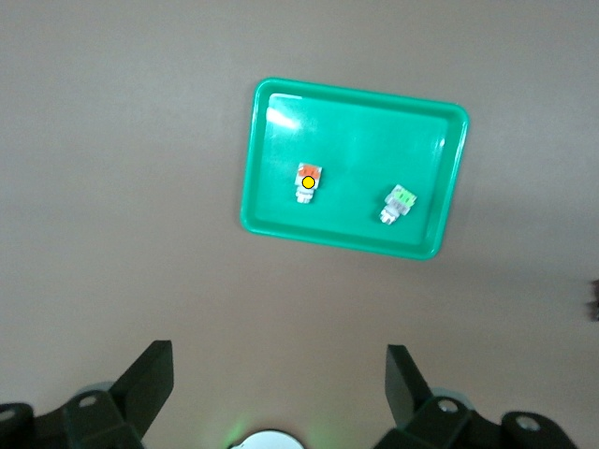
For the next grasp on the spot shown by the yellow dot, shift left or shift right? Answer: right
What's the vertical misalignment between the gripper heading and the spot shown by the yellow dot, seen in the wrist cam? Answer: Move 9.8 centimetres up.
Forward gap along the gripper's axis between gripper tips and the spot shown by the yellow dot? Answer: About 43.2 centimetres, forward only.
